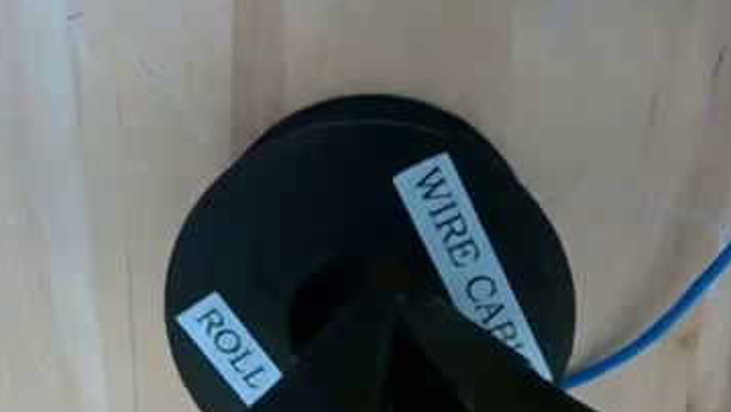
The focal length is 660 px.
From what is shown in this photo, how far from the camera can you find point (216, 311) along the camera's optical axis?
0.117 metres

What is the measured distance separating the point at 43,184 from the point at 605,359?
5.02 inches

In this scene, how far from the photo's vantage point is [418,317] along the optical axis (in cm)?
8.9

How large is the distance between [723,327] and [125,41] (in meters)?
0.138

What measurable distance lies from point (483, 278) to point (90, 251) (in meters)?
0.085

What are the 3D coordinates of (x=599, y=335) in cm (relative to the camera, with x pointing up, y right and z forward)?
(-2.8, 5.0, 14.6)

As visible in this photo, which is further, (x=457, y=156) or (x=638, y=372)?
(x=638, y=372)

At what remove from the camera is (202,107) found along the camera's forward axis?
13.3 cm

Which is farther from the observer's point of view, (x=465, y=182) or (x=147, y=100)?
(x=147, y=100)

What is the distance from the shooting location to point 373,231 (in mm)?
112

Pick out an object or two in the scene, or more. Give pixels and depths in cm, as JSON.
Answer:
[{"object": "black spool", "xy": [269, 274], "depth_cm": 11.5}]

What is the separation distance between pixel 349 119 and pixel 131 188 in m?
0.054

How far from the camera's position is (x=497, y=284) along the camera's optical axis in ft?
0.377

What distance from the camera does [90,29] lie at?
5.08 inches

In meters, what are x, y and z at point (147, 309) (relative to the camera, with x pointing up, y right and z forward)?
(-0.023, -0.049, 0.145)

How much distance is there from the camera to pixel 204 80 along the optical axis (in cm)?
13.2

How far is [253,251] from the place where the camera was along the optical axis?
114mm

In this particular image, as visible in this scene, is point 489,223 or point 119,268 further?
point 119,268
